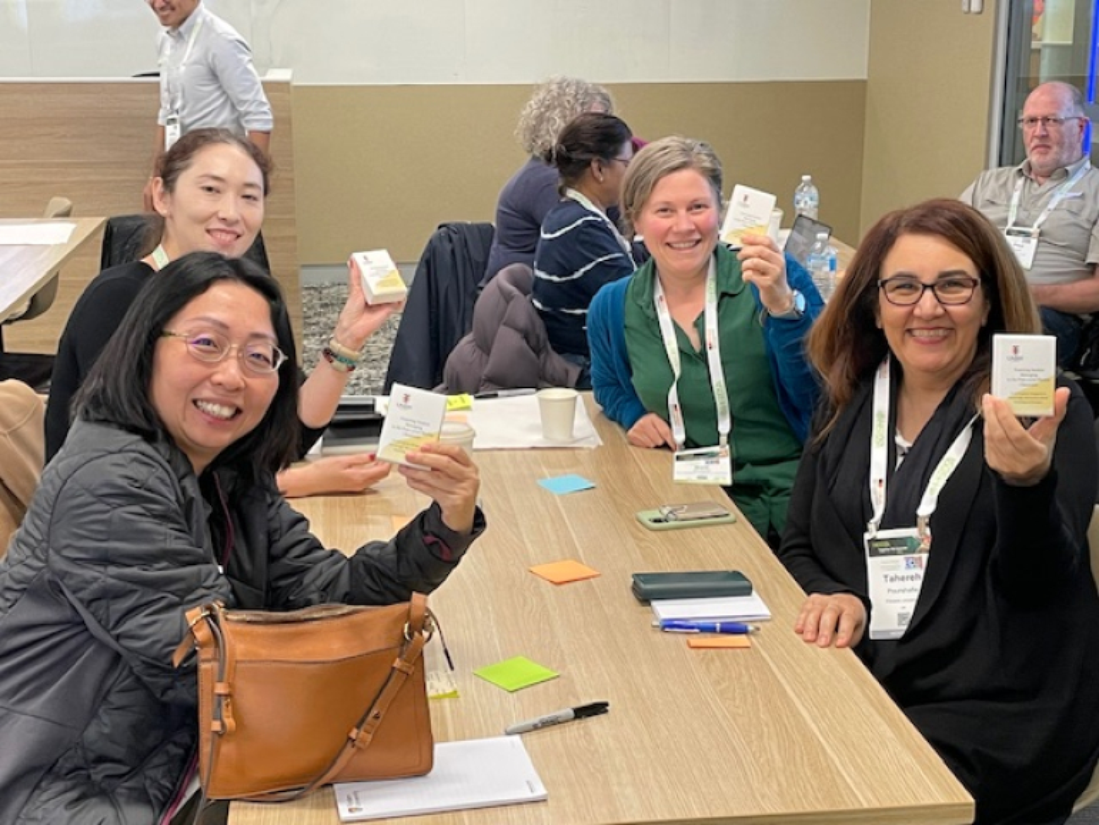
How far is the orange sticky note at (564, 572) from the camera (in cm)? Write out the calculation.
Opposite edges: (530, 568), (599, 575)
True size ≈ 12.0 cm
Apparent size = √((599 - 530)² + (575 - 568)²) = 69 px
Focal length ≈ 1420 px
Distance from the camera = focal length · true size / apparent size = 1420 · 12.0 / 69 = 247.0 cm
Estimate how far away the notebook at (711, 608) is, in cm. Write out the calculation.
Opposite edges: (653, 615), (767, 606)
True size ≈ 18.3 cm
Apparent size = √((767 - 653)² + (615 - 606)²) = 114 px
Distance from the camera = focal length · true size / apparent size = 1420 · 18.3 / 114 = 227.9 cm
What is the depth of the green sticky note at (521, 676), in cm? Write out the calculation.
Opposite edges: (474, 671), (558, 675)
True size ≈ 12.3 cm
Apparent size = √((558 - 474)² + (675 - 671)²) = 84 px
Distance from the camera = focal length · true size / apparent size = 1420 · 12.3 / 84 = 207.9 cm
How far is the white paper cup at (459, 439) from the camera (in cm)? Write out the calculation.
Opposite edges: (441, 427), (474, 441)
True size ≈ 7.7 cm
Apparent size = √((474 - 441)² + (441 - 427)²) = 36 px
Distance from the camera = focal length · true size / apparent size = 1420 · 7.7 / 36 = 303.7 cm
